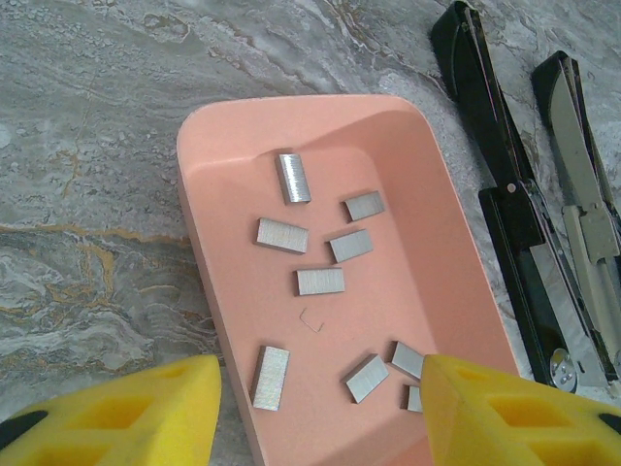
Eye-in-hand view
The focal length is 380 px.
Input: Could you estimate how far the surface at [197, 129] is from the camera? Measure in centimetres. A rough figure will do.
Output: 15 cm.
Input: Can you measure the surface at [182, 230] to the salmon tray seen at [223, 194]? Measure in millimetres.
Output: 26 mm.
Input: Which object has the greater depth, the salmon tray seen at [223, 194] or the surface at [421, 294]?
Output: The surface at [421, 294].
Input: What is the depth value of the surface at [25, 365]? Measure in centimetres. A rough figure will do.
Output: 13 cm.
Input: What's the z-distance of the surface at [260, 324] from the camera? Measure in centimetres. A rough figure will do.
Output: 17 cm.
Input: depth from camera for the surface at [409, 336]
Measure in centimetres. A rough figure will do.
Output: 21 cm.
